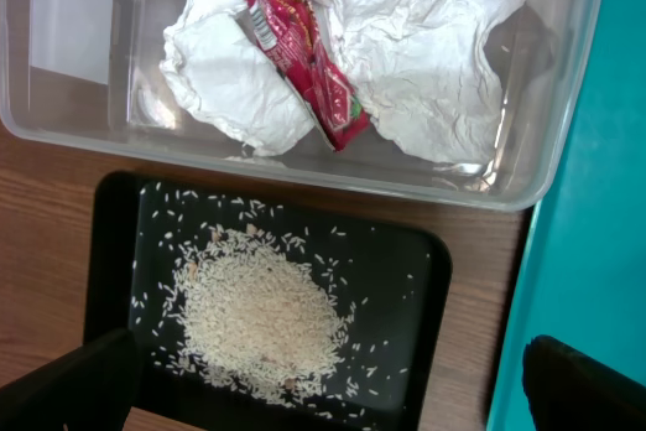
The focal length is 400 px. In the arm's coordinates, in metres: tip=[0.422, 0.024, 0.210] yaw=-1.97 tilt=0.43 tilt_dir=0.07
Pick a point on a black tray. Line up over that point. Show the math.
Black tray: pixel (391, 252)
Going straight down, the gripper lands at: (388, 233)
Offset right in the image ≈ 0.003 m
Offset up in the image ≈ -0.014 m
Image right, in the arm's axes = (cos(yaw), sin(yaw)) = (cos(-1.97), sin(-1.97)) = (-0.389, -0.921)
Image up, in the arm's axes = (-sin(yaw), cos(yaw)) = (0.921, -0.389)
Move = offset right × image right + offset up × image up = 0.003 × (-0.389, -0.921) + (-0.014) × (0.921, -0.389) = (-0.014, 0.003) m
Target = tip + move = (0.422, 0.024) + (-0.014, 0.003) = (0.408, 0.027) m
Distance to move = √((-0.014)² + 0.003²) = 0.014 m
Lined up before moving (within 0.02 m)? 0.014 < 0.02, so yes
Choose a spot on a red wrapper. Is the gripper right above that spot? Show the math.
Red wrapper: pixel (296, 36)
Going straight down, the gripper lands at: (388, 233)
Offset right in the image ≈ -0.061 m
Offset up in the image ≈ 0.134 m
Image right, in the arm's axes = (cos(yaw), sin(yaw)) = (cos(-1.97), sin(-1.97)) = (-0.389, -0.921)
Image up, in the arm's axes = (-sin(yaw), cos(yaw)) = (0.921, -0.389)
Move = offset right × image right + offset up × image up = -0.061 × (-0.389, -0.921) + 0.134 × (0.921, -0.389) = (0.147, 0.004) m
Target = tip + move = (0.422, 0.024) + (0.147, 0.004) = (0.569, 0.028) m
Distance to move = √(0.147² + 0.004²) = 0.147 m
Lined up (within 0.02 m)? 0.147 ≥ 0.02, so no
